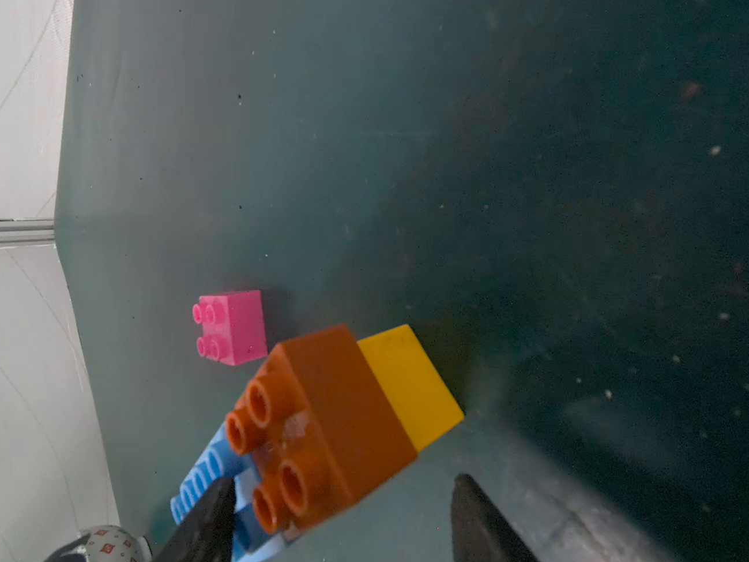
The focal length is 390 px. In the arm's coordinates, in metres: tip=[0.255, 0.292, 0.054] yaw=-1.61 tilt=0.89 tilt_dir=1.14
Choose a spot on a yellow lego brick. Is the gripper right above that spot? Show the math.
Yellow lego brick: at (421, 400)
Spot straight below the gripper: (334, 501)
Error right in the picture ≈ 0.001 m
Error up in the picture ≈ 0.015 m
Picture right, in the arm's axes = (cos(yaw), sin(yaw)) = (cos(-1.61), sin(-1.61)) = (-0.039, -0.999)
Picture up, in the arm's axes = (-sin(yaw), cos(yaw)) = (0.999, -0.039)
Move = error right × picture right + error up × picture up = 0.001 × (-0.039, -0.999) + 0.015 × (0.999, -0.039) = (0.015, -0.002) m
Target = tip + move = (0.255, 0.292) + (0.015, -0.002) = (0.270, 0.290) m
Distance to move = √(0.015² + (-0.002)²) = 0.015 m
Lined up (within 0.02 m)? 0.015 < 0.02, so yes
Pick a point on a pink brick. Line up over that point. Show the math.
Pink brick: at (229, 313)
Spot straight below the gripper: (334, 501)
Error right in the picture ≈ -0.106 m
Error up in the picture ≈ 0.020 m
Picture right, in the arm's axes = (cos(yaw), sin(yaw)) = (cos(-1.61), sin(-1.61)) = (-0.039, -0.999)
Picture up, in the arm's axes = (-sin(yaw), cos(yaw)) = (0.999, -0.039)
Move = error right × picture right + error up × picture up = -0.106 × (-0.039, -0.999) + 0.020 × (0.999, -0.039) = (0.024, 0.105) m
Target = tip + move = (0.255, 0.292) + (0.024, 0.105) = (0.279, 0.397) m
Distance to move = √(0.024² + 0.105²) = 0.108 m
Lined up to begin with (within 0.02 m)? 0.108 ≥ 0.02, so no
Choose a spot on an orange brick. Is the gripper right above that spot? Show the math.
Orange brick: at (313, 422)
Spot straight below the gripper: (334, 501)
Error right in the picture ≈ 0.006 m (measured in the arm's xy plane; from this camera angle, the point appears left of the landing spot)
Error up in the picture ≈ 0.026 m
Picture right, in the arm's axes = (cos(yaw), sin(yaw)) = (cos(-1.61), sin(-1.61)) = (-0.039, -0.999)
Picture up, in the arm's axes = (-sin(yaw), cos(yaw)) = (0.999, -0.039)
Move = error right × picture right + error up × picture up = 0.006 × (-0.039, -0.999) + 0.026 × (0.999, -0.039) = (0.026, -0.007) m
Target = tip + move = (0.255, 0.292) + (0.026, -0.007) = (0.281, 0.285) m
Distance to move = √(0.026² + (-0.007)²) = 0.027 m
Lined up (within 0.02 m)? 0.027 ≥ 0.02, so no
